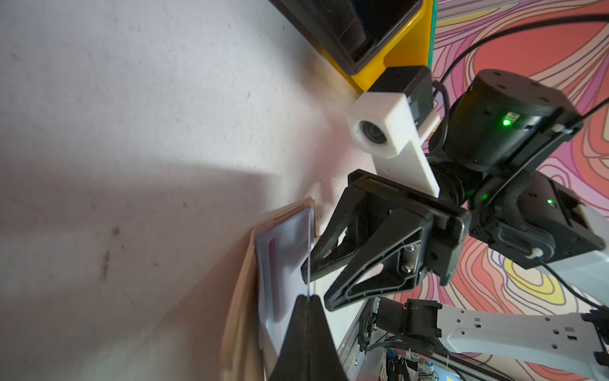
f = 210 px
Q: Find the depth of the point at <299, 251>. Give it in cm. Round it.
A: Approx. 17 centimetres
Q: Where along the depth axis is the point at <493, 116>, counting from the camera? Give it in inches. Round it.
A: Approx. 6 inches
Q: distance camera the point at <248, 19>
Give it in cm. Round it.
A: Approx. 11 centimetres
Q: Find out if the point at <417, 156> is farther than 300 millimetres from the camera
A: No
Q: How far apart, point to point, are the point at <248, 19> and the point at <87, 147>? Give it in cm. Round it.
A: Approx. 9 centimetres
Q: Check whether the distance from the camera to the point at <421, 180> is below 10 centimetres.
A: No
